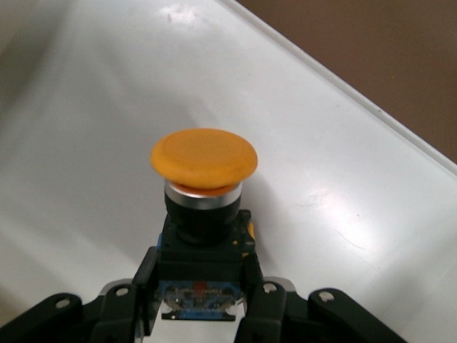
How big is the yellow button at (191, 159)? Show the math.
True size: about 3.7 cm
Opposite edges: (151, 159), (257, 159)
Apparent size = 257 - 151 = 106 px
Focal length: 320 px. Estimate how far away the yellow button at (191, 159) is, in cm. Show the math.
Distance = focal length * true size / apparent size = 320 * 3.7 / 106 = 11.2 cm
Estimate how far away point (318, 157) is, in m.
0.162
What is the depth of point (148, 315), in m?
0.126
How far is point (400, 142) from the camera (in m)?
0.153
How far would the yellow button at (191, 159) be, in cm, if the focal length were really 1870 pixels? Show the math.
Distance = focal length * true size / apparent size = 1870 * 3.7 / 106 = 65.3 cm
